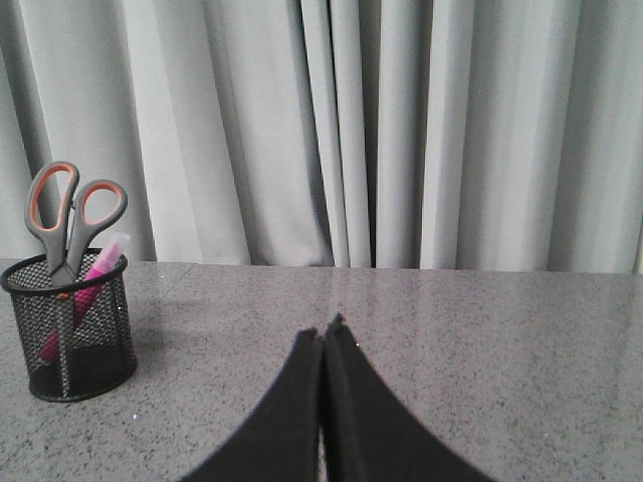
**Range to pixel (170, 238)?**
Roughly 66.9 cm.

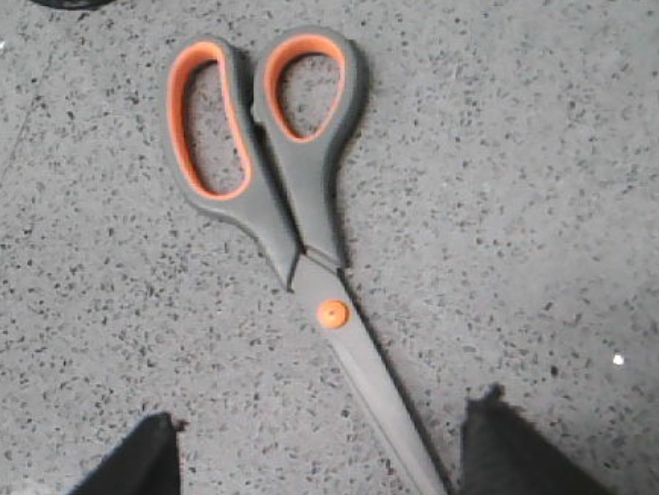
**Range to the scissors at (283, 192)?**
Roughly 26.6 cm.

